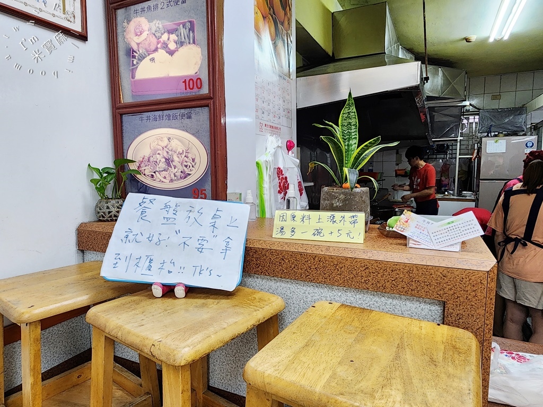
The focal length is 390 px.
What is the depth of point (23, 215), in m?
1.568
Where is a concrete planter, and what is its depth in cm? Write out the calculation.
Position in the image: (345, 200)
Opposite edges: (320, 197), (369, 201)
Size in pixels = sqrt((369 - 320)^2 + (201 - 197)^2) = 49 px
Physical size ≈ 18.0 cm
Depth = focal length * physical size / size in pixels = 390 * 18.0 / 49 = 143.3 cm
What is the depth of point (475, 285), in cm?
108.0
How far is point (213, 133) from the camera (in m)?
1.683
